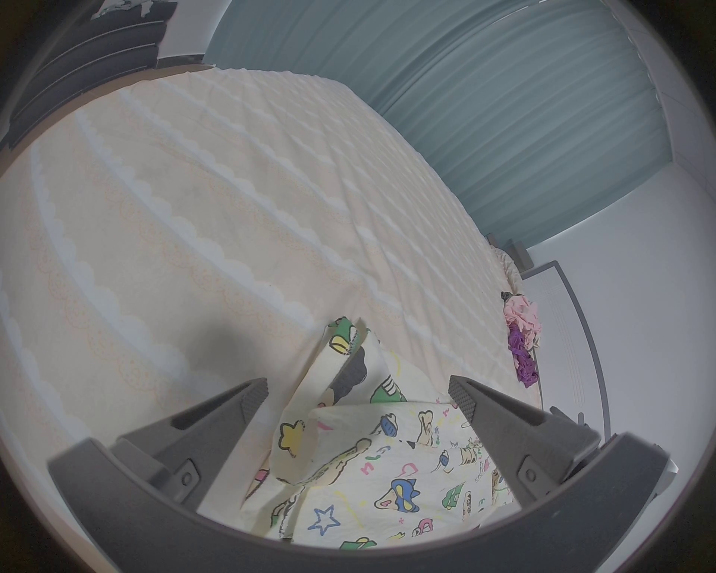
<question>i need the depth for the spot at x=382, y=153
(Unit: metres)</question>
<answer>0.478 metres</answer>
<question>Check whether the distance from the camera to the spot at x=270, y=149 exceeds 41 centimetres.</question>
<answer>no</answer>
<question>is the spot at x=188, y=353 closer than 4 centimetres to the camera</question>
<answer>no</answer>
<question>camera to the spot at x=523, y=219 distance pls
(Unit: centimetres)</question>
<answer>132.9 centimetres</answer>
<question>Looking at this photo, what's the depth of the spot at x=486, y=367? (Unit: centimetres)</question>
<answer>36.8 centimetres</answer>
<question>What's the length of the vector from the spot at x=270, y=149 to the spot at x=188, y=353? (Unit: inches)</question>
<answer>9.7 inches</answer>
